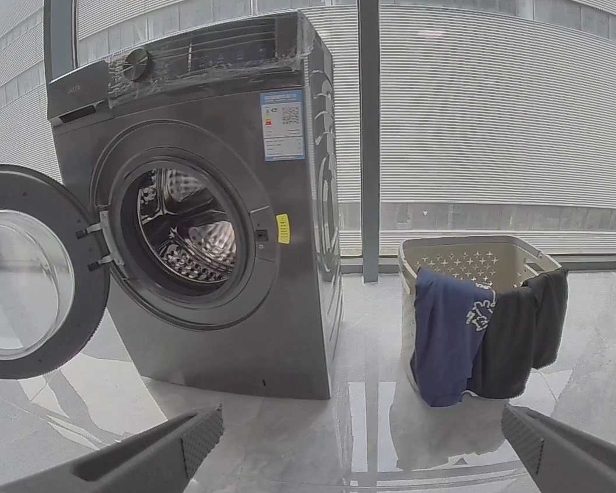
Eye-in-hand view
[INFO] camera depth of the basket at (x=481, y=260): 78 centimetres
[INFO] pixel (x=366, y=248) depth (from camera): 121 centimetres
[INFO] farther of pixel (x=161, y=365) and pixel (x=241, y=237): pixel (x=161, y=365)
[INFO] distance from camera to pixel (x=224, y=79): 45 centimetres
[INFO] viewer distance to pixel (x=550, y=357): 56 centimetres
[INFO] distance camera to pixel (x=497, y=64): 97 centimetres
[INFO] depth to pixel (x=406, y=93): 109 centimetres
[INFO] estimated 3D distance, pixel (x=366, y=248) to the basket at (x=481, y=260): 50 centimetres
